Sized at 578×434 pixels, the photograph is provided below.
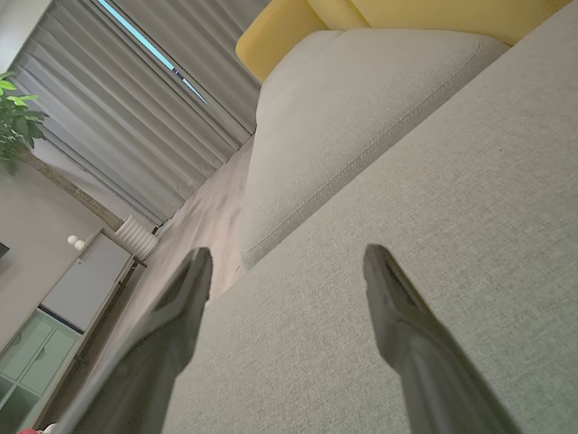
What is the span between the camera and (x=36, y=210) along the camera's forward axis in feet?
10.093

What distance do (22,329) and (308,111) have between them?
6.980 ft

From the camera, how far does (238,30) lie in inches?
131.68

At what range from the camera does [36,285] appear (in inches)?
104.30

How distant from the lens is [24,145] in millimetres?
3108

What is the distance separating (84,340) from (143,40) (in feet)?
8.512

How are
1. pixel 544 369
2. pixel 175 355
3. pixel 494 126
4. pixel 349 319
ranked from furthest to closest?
pixel 494 126 > pixel 349 319 > pixel 544 369 > pixel 175 355

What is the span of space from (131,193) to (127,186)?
0.272 ft

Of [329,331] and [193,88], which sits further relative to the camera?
[193,88]

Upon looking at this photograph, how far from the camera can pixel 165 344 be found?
7.8 cm

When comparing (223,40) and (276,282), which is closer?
(276,282)

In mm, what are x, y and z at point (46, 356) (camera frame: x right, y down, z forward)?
(-1371, 787, 2046)

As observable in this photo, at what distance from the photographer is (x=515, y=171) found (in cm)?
25.1

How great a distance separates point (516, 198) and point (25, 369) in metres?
2.435

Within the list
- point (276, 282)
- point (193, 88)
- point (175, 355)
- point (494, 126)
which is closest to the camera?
point (175, 355)

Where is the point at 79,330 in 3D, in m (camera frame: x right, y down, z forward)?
(-1.310, 0.711, 2.290)

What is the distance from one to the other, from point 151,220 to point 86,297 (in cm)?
173.7

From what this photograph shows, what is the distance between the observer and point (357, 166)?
598 mm

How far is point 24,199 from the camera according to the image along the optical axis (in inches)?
120.65

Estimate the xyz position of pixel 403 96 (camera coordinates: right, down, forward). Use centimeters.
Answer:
(17.7, -18.5, 58.6)

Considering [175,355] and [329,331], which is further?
[329,331]

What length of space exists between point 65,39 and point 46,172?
1238 millimetres

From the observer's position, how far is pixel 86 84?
351.1 cm
